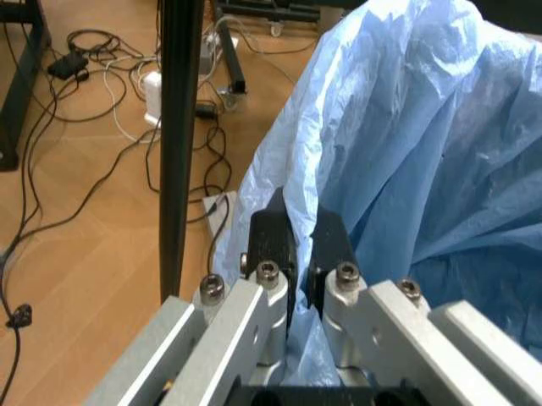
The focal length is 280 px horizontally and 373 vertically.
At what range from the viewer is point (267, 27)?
6.579 ft

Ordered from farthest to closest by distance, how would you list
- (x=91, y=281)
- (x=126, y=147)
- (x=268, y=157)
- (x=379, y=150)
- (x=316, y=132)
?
(x=126, y=147) > (x=91, y=281) > (x=379, y=150) > (x=268, y=157) > (x=316, y=132)

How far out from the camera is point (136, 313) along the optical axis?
0.79 metres

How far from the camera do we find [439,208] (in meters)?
0.19

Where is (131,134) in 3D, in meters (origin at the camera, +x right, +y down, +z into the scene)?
(-0.593, -0.221, 1.164)

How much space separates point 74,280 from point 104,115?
24.42 inches

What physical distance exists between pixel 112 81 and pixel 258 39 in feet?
3.21

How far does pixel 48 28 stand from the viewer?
145.1cm

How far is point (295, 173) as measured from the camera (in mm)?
97

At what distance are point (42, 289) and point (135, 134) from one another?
0.57 meters

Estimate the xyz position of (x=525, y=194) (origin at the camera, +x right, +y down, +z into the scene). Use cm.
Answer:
(15.3, -0.4, 16.4)

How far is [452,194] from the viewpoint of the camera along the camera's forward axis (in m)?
0.18

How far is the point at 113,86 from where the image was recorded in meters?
1.30

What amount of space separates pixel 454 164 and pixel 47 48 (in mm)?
1795

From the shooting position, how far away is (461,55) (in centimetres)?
12.7

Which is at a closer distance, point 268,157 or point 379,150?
point 268,157

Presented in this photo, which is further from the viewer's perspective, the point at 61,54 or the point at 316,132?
the point at 61,54

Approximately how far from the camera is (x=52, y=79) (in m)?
1.24

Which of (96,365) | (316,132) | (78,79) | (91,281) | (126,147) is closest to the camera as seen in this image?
(316,132)

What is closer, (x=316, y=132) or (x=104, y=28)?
(x=316, y=132)

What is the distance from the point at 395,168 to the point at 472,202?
0.06 m

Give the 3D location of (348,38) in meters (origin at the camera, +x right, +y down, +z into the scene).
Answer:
(0.031, -0.050, 0.110)

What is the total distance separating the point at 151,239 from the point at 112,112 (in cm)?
57.3
